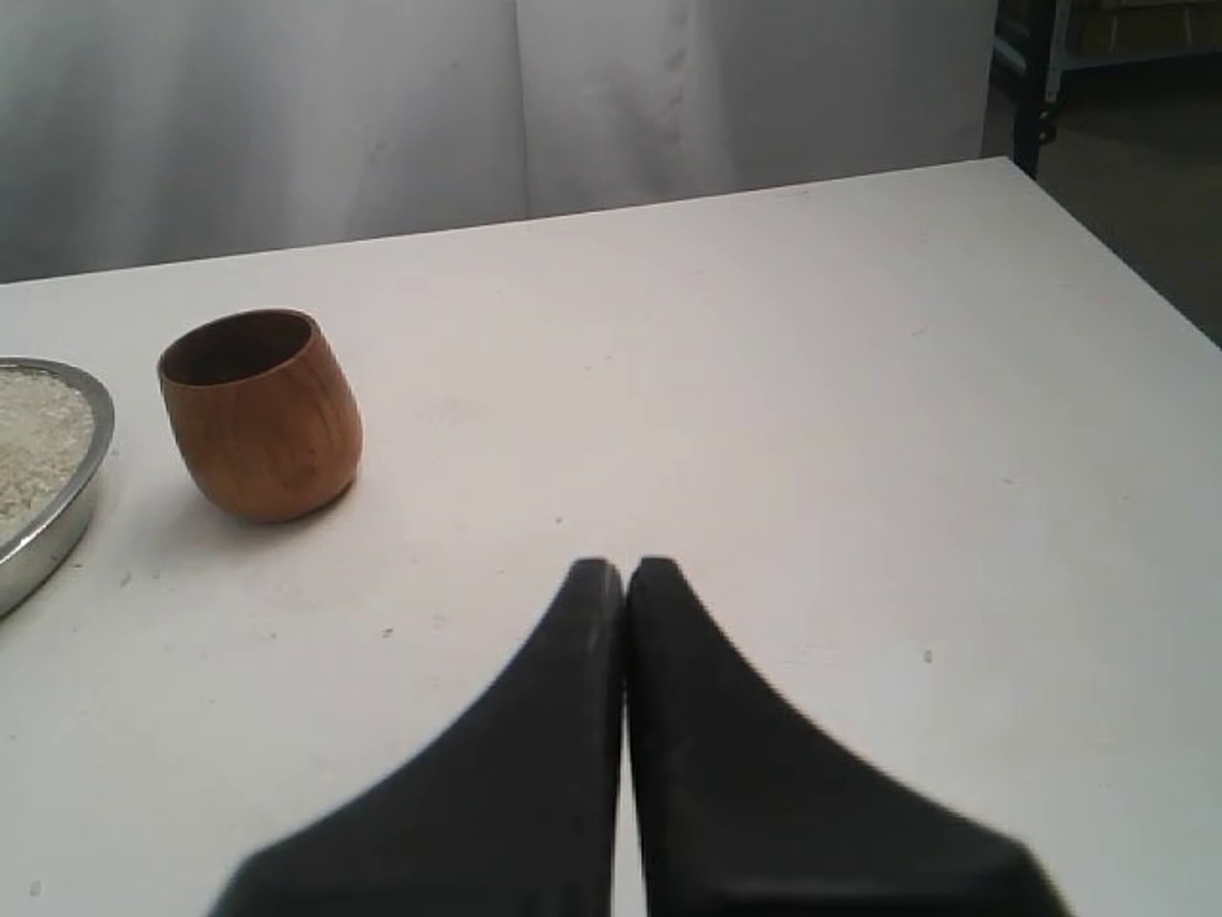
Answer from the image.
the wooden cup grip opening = 0.074 m
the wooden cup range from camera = 0.389 m
